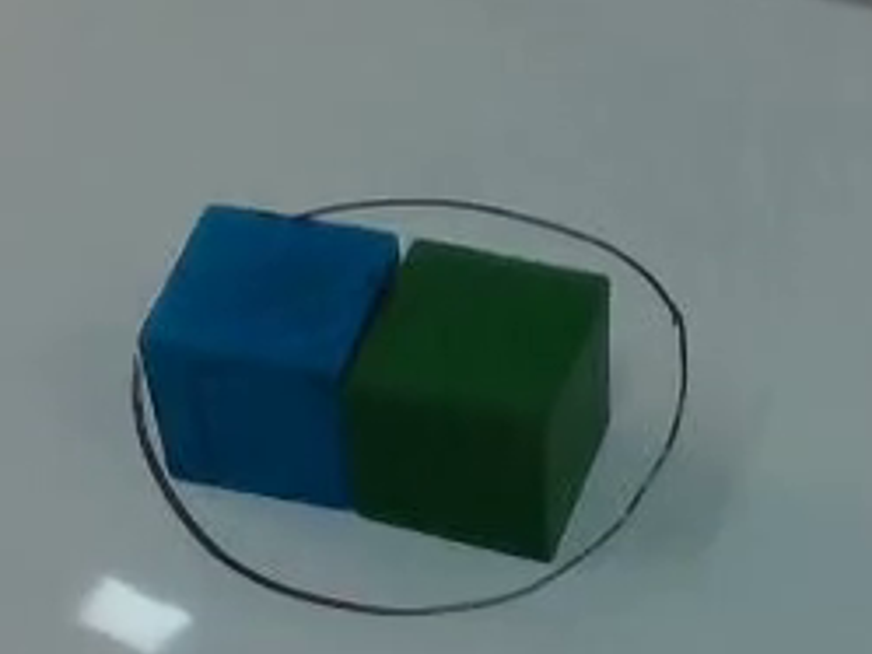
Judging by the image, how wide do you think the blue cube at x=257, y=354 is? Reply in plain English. The real width of the blue cube at x=257, y=354 is roughly 4.9 centimeters.
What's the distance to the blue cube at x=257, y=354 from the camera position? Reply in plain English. Looking through the camera, the blue cube at x=257, y=354 is about 48.1 centimeters away.
